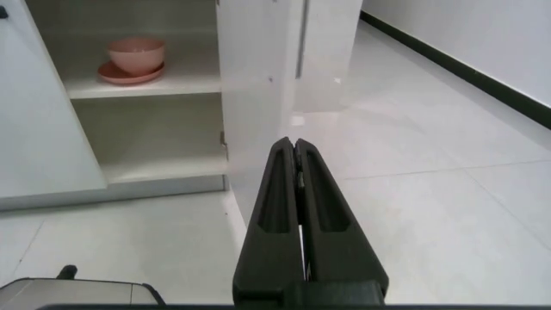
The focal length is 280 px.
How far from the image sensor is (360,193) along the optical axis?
0.981 metres

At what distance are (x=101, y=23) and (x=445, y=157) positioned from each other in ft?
4.575

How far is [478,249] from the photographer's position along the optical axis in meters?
0.833

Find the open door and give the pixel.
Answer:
(250, 86)

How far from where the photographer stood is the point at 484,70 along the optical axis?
5.492 feet

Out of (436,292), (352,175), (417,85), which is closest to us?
(436,292)

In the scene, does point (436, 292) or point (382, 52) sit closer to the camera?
point (436, 292)

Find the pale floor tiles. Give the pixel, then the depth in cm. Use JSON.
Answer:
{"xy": [430, 198], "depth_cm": 97.8}

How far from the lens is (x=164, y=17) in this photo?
1.001 meters

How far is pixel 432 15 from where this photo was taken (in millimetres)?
1980

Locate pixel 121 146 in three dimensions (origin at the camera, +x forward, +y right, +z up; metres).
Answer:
(0.945, -0.515, 0.038)

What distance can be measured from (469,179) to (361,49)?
1.338 meters

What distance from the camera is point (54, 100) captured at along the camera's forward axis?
2.092 feet

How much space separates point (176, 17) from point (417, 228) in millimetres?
1093

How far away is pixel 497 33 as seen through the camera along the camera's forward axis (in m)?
1.569

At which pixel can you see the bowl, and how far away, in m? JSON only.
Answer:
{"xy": [136, 52], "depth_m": 0.674}

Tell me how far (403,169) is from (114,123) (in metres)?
1.099

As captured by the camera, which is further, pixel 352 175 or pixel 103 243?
pixel 352 175

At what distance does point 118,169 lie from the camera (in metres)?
0.872

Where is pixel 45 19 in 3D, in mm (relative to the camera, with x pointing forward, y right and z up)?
(912, -751, 456)
